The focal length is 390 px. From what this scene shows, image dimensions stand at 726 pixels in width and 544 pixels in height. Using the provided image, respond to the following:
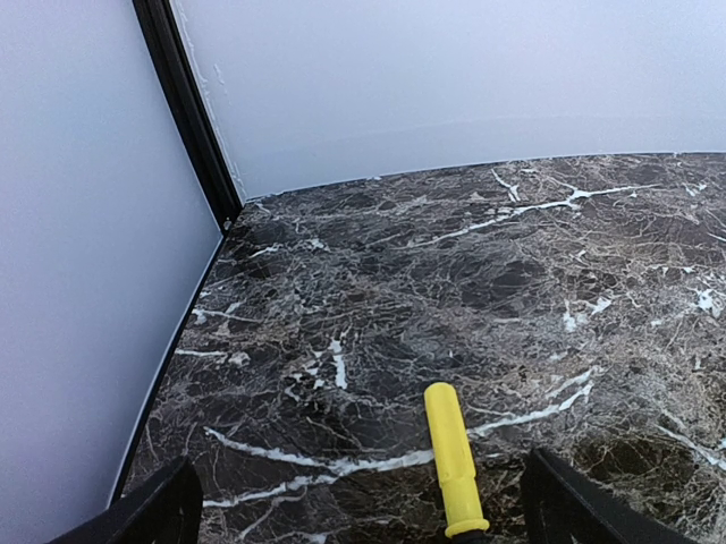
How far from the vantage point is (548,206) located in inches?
12.53

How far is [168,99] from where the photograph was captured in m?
0.376

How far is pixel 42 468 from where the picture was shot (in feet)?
0.542

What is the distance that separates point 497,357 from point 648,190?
0.874 feet

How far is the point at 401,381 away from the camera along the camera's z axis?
0.217m

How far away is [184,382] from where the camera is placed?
0.247 meters

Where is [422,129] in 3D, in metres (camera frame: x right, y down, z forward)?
(0.078, -0.163, 0.416)

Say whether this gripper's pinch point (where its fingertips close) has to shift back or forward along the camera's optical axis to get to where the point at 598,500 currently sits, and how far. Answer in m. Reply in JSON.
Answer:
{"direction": "back", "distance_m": 0.032}

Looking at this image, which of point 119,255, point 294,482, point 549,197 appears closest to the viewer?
point 294,482

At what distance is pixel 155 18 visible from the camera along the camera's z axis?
32.1cm

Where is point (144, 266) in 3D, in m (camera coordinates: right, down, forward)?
(-0.191, -0.006, 0.322)

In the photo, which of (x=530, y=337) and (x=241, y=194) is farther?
(x=241, y=194)

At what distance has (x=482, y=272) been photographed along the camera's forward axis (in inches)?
10.72

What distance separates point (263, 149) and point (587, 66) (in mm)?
395

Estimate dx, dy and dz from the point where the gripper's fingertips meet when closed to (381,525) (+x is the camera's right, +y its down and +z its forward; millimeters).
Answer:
(11, 63, 62)

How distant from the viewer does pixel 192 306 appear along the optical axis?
0.337 m

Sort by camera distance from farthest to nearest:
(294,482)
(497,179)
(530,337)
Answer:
1. (497,179)
2. (530,337)
3. (294,482)

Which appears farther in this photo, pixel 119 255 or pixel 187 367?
pixel 119 255

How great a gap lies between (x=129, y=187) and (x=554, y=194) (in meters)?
0.397

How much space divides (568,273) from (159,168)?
38.9cm

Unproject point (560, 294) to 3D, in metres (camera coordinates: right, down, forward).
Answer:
(0.141, 0.014, 0.239)

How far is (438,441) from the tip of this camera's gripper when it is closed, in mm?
90

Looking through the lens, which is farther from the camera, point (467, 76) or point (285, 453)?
point (467, 76)

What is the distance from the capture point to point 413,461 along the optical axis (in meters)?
0.177

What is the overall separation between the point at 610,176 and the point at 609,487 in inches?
12.67

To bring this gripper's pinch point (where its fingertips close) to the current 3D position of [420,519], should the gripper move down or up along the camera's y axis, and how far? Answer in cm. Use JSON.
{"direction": "down", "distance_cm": 5.9}

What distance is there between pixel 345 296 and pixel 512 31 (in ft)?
1.077
